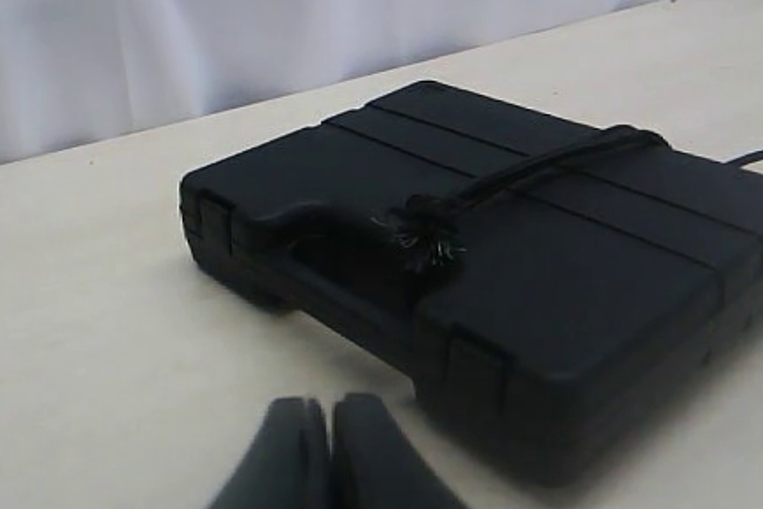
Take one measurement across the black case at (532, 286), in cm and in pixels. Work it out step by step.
Actual span ≈ 29.4 cm
Edges: (188, 243), (761, 316)
Span in pixels = √((761 - 188)² + (316 - 243)²) = 578 px
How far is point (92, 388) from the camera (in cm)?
42.5
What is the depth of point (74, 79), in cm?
63.8
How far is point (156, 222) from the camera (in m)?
0.562
